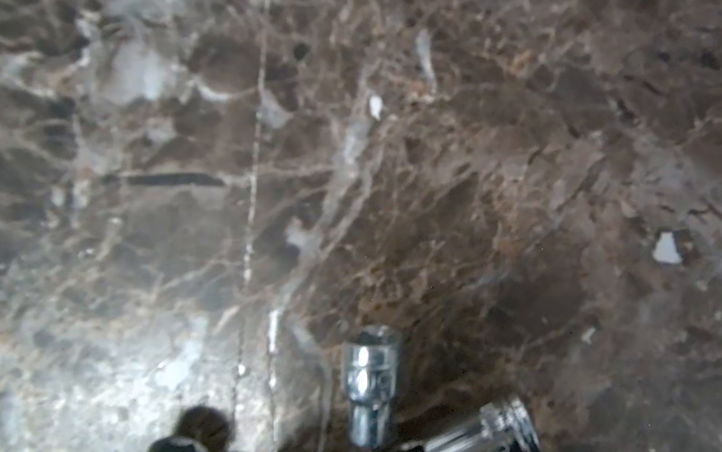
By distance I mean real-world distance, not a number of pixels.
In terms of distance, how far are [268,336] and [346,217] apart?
27mm

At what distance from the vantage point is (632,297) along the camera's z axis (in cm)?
9.2

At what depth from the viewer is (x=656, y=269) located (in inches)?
3.57

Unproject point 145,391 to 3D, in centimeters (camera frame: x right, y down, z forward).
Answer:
(-4.0, 3.0, 10.3)

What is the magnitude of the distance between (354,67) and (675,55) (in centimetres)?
6.6

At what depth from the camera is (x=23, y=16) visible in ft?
0.319

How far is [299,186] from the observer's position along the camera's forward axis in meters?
0.096

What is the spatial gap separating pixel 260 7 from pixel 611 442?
0.110 meters

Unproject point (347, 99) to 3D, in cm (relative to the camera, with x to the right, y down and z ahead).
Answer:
(-0.2, -2.3, 9.3)

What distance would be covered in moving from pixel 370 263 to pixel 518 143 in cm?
3.8

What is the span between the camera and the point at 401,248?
95mm

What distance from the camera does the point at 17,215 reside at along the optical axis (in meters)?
0.101

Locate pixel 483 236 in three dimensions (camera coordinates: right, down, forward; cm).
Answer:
(2.6, 0.2, 9.3)

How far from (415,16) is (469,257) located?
0.150ft

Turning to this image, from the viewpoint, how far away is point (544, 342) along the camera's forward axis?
0.310 ft

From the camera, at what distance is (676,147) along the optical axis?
8.8 cm

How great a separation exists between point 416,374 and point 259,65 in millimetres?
65

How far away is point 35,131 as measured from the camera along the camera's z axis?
0.326 feet
